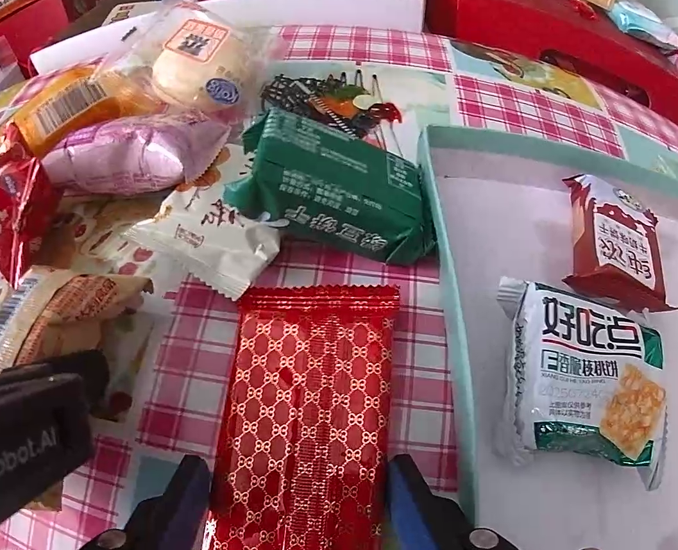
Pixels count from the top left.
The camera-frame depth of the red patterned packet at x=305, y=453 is 0.112 meters.
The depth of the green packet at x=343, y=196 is 0.136 meters.
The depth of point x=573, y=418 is 0.099 meters.
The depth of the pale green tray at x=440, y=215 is 0.140 meters.
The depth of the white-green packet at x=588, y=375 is 0.107 meters.
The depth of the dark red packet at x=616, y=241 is 0.144 meters.
